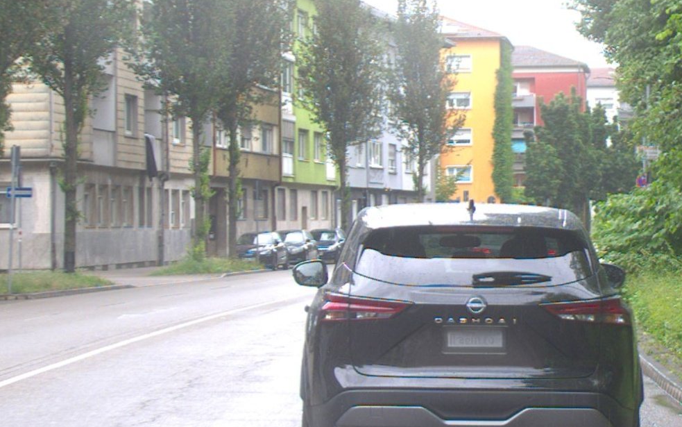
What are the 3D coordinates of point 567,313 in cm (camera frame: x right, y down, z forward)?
(112, 49, 1168)

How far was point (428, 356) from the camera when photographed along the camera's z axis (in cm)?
1171

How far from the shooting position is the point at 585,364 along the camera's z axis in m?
11.7

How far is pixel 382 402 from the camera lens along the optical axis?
38.4ft

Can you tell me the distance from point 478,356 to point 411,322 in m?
0.36

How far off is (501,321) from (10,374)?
1230cm

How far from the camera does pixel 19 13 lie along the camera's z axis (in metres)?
50.6

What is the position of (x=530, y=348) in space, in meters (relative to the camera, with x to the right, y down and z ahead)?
(0.93, 0.65, 11.64)

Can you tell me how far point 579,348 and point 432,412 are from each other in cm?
79

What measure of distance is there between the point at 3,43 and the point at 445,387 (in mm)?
39427

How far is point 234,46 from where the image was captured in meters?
74.7

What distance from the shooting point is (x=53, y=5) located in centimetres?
5058

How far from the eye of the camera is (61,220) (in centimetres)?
7167

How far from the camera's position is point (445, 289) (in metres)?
11.6

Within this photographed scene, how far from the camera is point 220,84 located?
73.9 meters

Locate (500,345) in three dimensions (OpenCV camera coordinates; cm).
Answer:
(78, 64, 1163)
